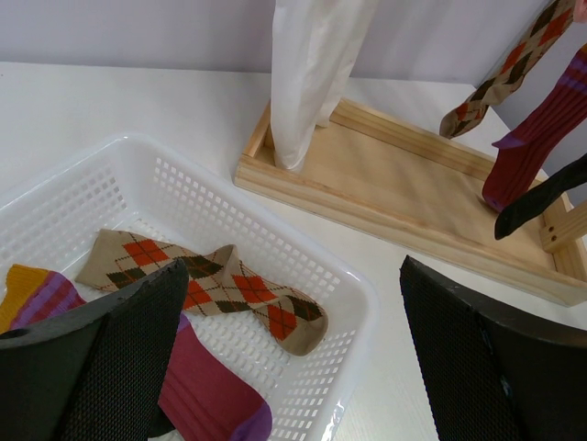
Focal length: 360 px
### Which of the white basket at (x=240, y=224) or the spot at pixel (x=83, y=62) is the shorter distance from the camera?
The white basket at (x=240, y=224)

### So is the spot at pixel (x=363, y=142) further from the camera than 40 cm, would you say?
Yes

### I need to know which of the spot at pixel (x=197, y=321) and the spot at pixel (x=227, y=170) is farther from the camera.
The spot at pixel (x=227, y=170)

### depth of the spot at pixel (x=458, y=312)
Roughly 9.5 cm

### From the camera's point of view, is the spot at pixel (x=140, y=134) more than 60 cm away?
No

